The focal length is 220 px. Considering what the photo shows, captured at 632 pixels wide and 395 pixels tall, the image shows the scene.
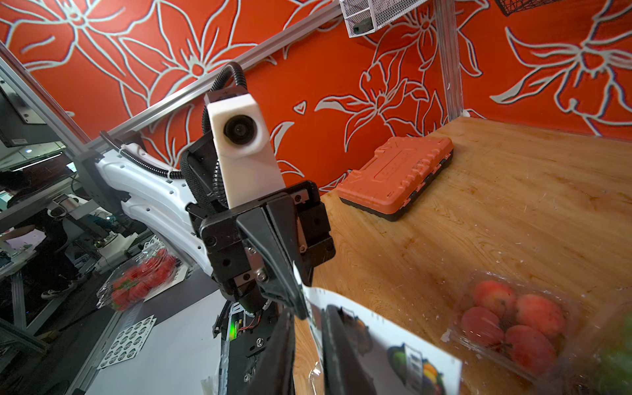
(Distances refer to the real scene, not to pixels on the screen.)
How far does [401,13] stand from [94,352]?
1142 mm

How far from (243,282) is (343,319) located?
123 mm

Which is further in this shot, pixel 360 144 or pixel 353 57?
pixel 360 144

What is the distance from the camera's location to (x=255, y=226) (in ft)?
0.521

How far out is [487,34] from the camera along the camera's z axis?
1.882 feet

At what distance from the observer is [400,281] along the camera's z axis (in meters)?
0.390

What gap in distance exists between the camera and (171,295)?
2.175ft

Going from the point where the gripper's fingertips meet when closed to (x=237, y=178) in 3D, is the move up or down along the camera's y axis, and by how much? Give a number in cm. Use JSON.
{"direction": "up", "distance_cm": 6.2}

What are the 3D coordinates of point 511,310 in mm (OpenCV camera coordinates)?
(242, 132, 265)

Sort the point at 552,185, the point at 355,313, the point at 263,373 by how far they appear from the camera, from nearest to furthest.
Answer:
1. the point at 263,373
2. the point at 355,313
3. the point at 552,185

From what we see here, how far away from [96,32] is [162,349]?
0.690 metres

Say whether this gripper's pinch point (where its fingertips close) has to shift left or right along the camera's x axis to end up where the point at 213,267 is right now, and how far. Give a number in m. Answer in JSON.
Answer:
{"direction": "left", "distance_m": 0.079}

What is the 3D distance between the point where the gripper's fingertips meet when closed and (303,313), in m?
0.028

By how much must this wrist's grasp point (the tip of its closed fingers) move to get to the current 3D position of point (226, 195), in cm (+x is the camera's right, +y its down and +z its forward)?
(-7.7, -4.9, 10.8)

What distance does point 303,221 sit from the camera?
187 millimetres

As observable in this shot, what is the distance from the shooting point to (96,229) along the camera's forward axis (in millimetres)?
1079

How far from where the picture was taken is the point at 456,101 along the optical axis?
75.0cm

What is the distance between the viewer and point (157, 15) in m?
0.512

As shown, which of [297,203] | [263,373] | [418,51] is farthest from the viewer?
[418,51]

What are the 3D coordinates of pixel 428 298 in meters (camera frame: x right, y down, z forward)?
(0.189, 0.156, 0.350)

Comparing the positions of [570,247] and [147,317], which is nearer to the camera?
[570,247]

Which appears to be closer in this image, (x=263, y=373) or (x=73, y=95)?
(x=263, y=373)

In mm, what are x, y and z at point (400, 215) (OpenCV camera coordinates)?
(209, 48, 505)

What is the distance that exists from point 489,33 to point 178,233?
838 millimetres

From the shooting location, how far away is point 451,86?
0.731 meters

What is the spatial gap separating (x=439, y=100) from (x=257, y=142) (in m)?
0.817

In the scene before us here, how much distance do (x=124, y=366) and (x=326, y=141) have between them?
755 mm
